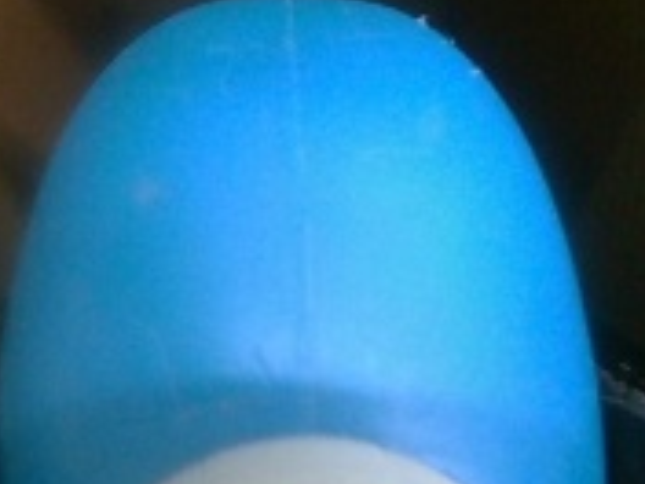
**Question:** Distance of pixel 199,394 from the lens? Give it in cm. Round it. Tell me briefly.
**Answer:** The camera is separated from pixel 199,394 by 7 cm.

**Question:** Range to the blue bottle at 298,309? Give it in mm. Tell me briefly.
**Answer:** The distance between the lens and the blue bottle at 298,309 is 69 mm.

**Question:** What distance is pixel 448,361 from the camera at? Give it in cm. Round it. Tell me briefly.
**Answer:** Looking through the camera, pixel 448,361 is about 7 cm away.

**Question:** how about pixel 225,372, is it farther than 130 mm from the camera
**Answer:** nope

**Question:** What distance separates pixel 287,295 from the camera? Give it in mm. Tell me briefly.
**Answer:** In this image, the depth of pixel 287,295 is roughly 69 mm.

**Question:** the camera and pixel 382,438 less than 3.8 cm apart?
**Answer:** nope

